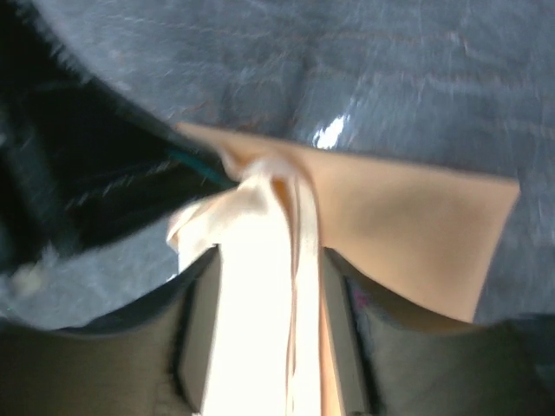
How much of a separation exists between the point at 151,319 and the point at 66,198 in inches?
2.70

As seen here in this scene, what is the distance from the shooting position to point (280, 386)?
0.691 feet

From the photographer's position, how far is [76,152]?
11.6cm

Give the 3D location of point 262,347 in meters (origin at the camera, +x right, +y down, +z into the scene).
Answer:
(-0.008, 0.084, 0.205)

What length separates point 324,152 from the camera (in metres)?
0.163

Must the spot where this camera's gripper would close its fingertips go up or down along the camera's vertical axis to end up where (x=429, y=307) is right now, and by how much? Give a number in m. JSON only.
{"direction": "down", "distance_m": 0.025}

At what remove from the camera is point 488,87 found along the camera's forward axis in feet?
0.417

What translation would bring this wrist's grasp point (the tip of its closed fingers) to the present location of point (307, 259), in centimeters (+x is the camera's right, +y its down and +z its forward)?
(1.8, 0.6, 2.8)

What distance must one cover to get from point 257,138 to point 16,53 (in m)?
0.105

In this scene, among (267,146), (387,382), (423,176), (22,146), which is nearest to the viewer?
(387,382)

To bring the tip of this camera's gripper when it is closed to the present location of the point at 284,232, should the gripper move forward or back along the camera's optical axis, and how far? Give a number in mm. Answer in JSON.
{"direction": "forward", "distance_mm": 28}

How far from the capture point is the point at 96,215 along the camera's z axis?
0.427 ft

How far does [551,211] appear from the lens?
0.127 m

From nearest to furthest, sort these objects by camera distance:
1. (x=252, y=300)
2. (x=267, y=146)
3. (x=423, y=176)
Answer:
(x=423, y=176), (x=267, y=146), (x=252, y=300)

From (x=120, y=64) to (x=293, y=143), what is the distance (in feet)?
0.419

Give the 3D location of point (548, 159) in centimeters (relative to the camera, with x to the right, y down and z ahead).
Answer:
(10.1, -1.8, 12.4)

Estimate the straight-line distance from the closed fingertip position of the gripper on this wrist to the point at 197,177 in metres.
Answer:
0.050

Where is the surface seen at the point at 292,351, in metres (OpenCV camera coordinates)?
(0.010, 0.082, 0.194)

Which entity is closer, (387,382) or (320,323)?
(387,382)

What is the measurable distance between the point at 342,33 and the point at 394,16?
2.2cm

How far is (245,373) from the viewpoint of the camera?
0.217 meters

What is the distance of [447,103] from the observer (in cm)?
13.5

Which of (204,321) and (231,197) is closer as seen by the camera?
(204,321)

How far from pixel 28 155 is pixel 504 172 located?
16.7 cm

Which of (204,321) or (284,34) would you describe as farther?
(284,34)

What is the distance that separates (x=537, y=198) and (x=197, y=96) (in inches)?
6.59

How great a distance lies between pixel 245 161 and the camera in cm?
18.1
